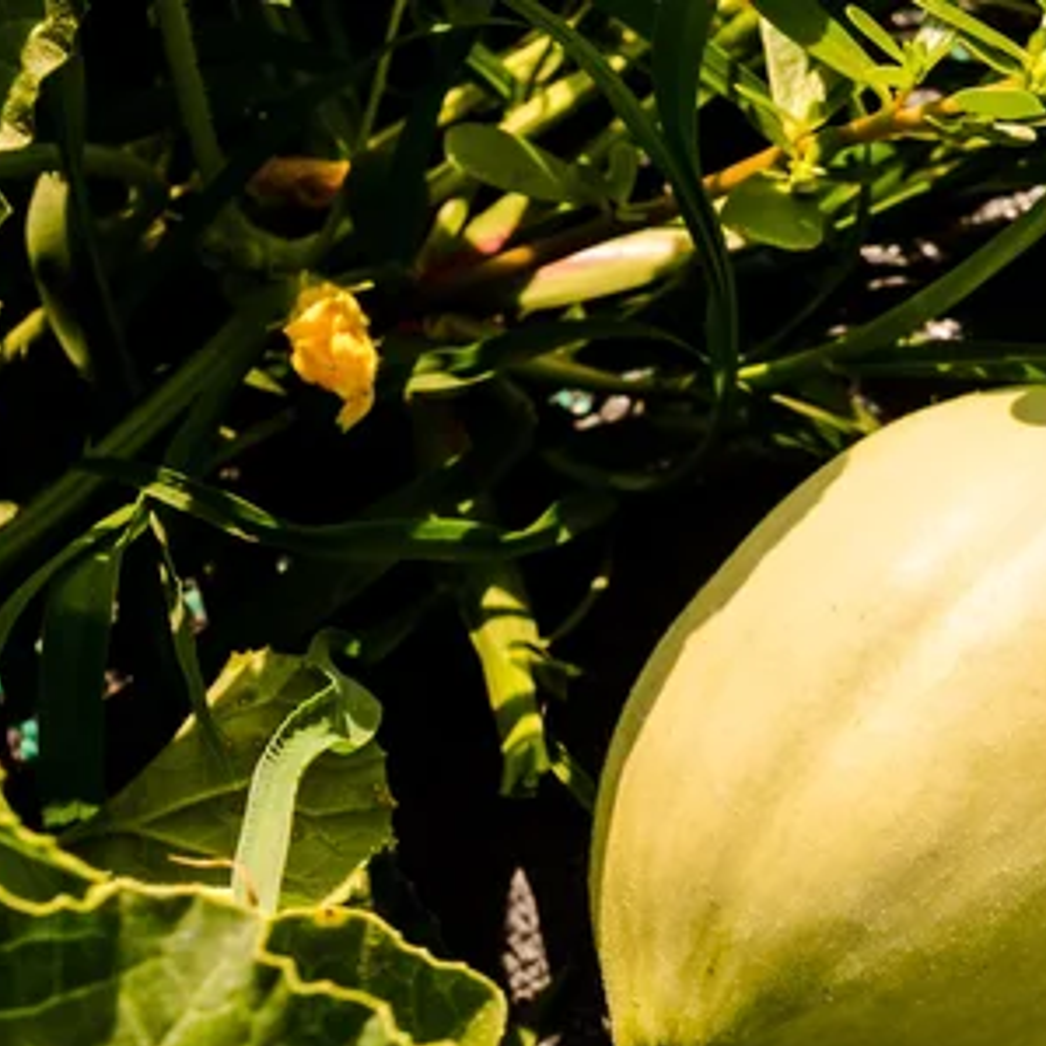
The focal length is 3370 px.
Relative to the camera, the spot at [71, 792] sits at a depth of 81.8 cm.
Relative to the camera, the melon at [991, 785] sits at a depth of 75.8 cm.
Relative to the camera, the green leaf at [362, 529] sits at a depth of 84.2 cm.
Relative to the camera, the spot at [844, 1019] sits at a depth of 76.4 cm.
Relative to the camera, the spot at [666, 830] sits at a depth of 78.2 cm.
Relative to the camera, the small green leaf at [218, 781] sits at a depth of 82.2 cm.
